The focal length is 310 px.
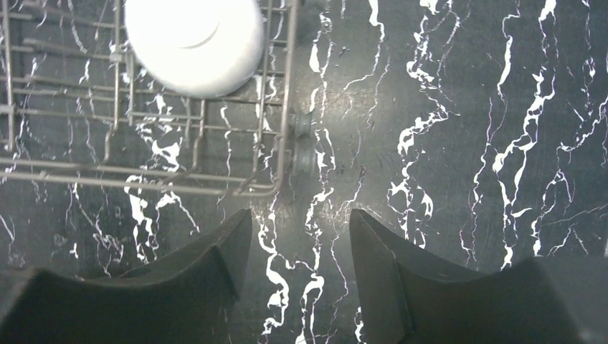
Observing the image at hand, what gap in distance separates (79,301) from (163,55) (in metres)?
0.239

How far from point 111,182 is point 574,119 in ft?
1.621

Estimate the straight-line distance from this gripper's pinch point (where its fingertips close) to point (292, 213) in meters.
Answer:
0.186

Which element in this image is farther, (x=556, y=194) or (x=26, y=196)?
(x=556, y=194)

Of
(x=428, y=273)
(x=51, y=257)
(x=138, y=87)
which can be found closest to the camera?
(x=428, y=273)

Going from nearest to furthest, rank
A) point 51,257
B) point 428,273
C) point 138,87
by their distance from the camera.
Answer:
point 428,273, point 138,87, point 51,257

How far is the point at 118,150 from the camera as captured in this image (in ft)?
1.035

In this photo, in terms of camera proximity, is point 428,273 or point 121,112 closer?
point 428,273

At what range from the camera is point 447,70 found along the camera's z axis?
1.039 feet

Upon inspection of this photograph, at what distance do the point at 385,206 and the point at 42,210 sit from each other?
0.362m

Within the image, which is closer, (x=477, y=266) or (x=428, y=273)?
(x=428, y=273)

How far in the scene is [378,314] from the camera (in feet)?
0.320

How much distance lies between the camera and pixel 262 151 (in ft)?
1.056

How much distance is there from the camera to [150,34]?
231 mm

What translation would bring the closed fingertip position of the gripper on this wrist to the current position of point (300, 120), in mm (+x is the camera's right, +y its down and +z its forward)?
(-3, -75, 169)

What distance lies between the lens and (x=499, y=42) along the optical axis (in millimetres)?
314

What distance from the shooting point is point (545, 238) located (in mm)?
351

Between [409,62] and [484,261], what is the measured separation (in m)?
0.238

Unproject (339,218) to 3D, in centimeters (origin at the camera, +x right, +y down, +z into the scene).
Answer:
(3.8, 4.7, 33.7)

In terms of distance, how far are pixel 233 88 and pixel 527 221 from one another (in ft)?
1.141

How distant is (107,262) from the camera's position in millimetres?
333

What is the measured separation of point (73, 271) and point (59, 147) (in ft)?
0.444

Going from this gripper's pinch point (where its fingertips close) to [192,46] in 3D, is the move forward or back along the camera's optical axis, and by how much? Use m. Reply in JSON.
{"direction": "forward", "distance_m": 0.081}

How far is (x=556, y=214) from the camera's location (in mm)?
347

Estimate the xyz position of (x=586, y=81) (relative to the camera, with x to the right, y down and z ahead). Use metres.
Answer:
(0.297, -0.099, 0.324)

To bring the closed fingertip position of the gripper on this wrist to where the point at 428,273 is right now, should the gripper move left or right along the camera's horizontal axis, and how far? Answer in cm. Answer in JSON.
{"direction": "right", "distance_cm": 3.0}

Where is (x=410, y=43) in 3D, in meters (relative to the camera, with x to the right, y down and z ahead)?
(0.107, -0.133, 0.311)
